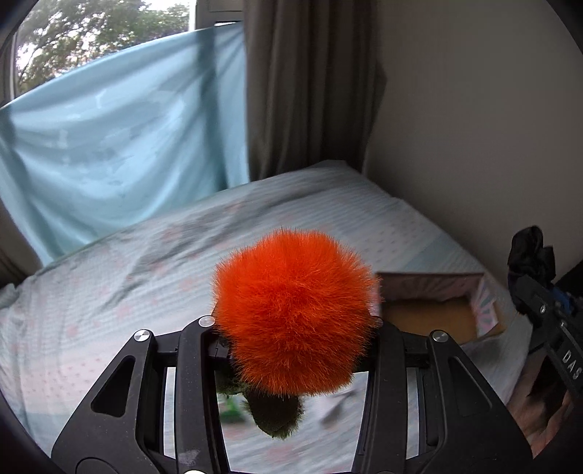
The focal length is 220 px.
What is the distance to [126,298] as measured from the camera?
17.60 inches

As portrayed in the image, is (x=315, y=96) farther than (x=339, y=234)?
Yes

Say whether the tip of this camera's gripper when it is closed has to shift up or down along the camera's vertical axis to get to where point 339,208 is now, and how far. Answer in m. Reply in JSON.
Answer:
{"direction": "up", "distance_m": 0.087}

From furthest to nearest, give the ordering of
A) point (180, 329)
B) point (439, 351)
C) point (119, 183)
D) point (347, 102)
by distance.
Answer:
point (347, 102), point (119, 183), point (180, 329), point (439, 351)

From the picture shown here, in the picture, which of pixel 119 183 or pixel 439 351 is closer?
pixel 439 351

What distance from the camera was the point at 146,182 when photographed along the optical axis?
792mm

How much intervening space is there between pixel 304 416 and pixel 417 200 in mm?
887

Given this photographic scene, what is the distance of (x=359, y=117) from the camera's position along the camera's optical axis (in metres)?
0.918

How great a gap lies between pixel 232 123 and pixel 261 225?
0.508 meters

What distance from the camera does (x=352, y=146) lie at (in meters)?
1.010

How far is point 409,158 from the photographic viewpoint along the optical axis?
82.7cm

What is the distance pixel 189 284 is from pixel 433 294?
601mm

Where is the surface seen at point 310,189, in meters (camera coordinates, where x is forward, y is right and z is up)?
(0.778, 0.066, 0.121)

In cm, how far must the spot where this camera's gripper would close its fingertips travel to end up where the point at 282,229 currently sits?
52.4

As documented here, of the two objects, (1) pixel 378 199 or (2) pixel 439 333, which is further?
(1) pixel 378 199

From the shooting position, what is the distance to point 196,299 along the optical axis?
1.568ft

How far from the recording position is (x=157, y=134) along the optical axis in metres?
0.714

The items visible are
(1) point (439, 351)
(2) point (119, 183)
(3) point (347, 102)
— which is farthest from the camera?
(3) point (347, 102)

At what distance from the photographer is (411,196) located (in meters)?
0.884

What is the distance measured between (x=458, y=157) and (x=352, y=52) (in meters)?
0.605

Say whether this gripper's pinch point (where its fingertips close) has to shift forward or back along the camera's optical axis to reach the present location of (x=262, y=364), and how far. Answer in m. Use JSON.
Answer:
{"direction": "back", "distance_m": 0.072}

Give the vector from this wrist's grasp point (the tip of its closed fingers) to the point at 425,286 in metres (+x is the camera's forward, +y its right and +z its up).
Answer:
(0.303, 0.304, -0.107)

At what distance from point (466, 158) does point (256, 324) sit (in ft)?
2.865

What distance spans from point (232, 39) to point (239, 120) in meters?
0.365

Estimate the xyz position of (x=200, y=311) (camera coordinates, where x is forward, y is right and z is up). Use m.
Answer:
(0.454, -0.208, -0.200)

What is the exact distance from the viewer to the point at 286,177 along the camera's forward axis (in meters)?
0.780

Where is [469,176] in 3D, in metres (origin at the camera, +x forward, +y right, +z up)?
(0.613, 0.644, 0.172)
